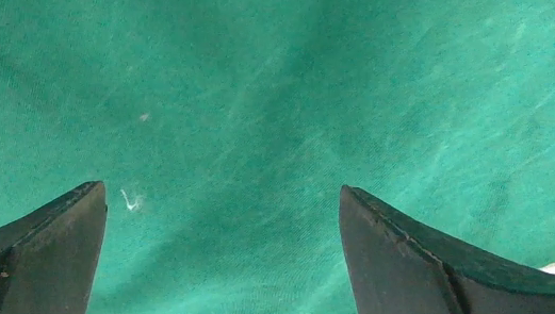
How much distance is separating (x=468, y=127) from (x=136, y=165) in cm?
12.7

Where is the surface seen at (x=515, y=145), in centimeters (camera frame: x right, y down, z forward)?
(9.0, -0.5, 18.4)

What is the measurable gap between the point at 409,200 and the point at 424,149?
0.03 metres

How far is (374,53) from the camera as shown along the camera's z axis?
14.8cm

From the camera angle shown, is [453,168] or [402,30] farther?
[453,168]

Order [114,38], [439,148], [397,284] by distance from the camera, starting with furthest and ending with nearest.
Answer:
[439,148]
[114,38]
[397,284]

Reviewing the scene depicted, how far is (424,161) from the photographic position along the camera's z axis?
189 millimetres

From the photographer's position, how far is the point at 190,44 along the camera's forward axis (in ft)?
0.47

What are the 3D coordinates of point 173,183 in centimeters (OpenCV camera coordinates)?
(-4.4, 1.1, 19.0)

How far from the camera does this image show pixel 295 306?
248 millimetres

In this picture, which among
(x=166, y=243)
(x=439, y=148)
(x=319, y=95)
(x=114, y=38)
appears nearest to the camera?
(x=114, y=38)

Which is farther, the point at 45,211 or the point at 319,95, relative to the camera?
the point at 319,95

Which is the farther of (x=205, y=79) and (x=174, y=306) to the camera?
(x=174, y=306)

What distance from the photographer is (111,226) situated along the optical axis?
20.5cm

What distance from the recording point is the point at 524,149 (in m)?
0.19

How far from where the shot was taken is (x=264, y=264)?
227 mm

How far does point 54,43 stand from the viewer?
14.1 centimetres

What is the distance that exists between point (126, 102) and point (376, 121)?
0.298ft

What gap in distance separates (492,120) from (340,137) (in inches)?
2.14

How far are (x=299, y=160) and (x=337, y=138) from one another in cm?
1.7

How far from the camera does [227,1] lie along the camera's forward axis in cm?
13.5

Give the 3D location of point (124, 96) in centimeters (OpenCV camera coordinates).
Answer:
(-5.4, -2.1, 15.7)

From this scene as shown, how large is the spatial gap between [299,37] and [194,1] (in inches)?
1.35
